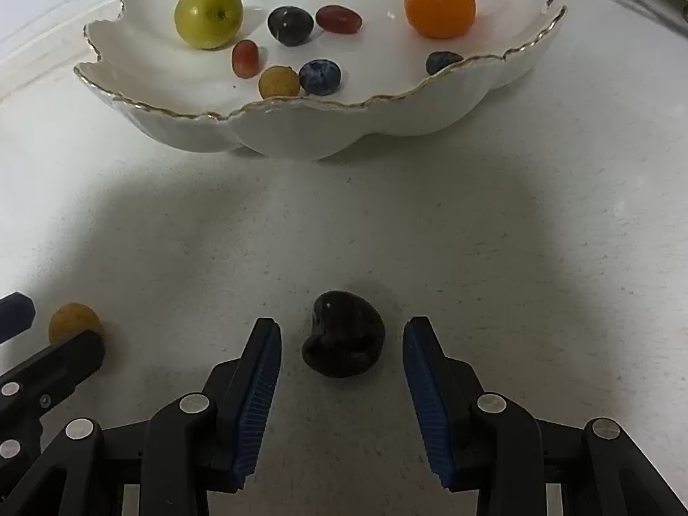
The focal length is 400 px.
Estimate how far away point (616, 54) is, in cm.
22.2
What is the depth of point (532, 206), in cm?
16.4
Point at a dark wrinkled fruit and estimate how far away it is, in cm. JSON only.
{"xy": [348, 332], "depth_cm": 12.5}
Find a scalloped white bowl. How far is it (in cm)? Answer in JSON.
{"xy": [183, 96], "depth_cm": 21.7}
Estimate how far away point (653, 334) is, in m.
0.123
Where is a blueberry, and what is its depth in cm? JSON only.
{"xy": [320, 75], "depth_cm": 19.8}
